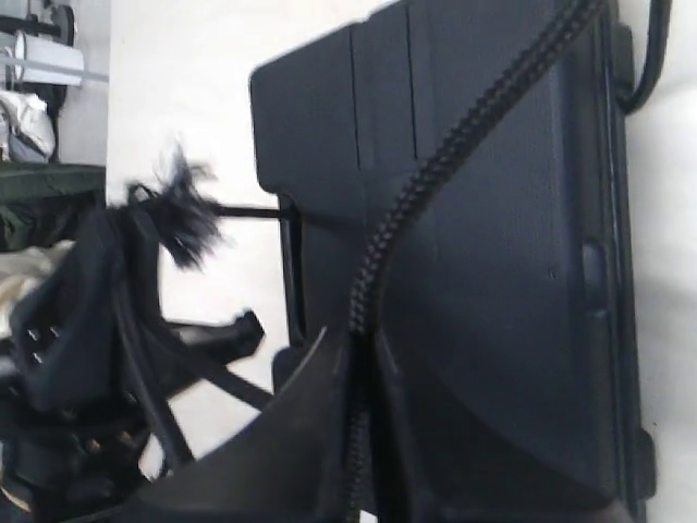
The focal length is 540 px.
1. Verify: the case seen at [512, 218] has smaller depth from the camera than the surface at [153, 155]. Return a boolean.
True
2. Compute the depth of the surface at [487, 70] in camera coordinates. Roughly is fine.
Approx. 216 mm
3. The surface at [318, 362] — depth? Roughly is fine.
Approx. 101 mm
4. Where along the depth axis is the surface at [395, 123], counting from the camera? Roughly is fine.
Approx. 253 mm
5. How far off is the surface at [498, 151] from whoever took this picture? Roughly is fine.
Approx. 215 mm
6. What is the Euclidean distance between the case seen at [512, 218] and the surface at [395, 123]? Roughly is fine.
Approx. 74 mm
